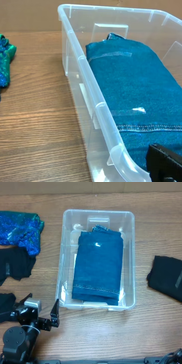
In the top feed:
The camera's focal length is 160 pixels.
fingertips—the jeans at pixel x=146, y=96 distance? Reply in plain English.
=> The distance separating the jeans at pixel x=146, y=96 from the fingertips is 22.2 cm.
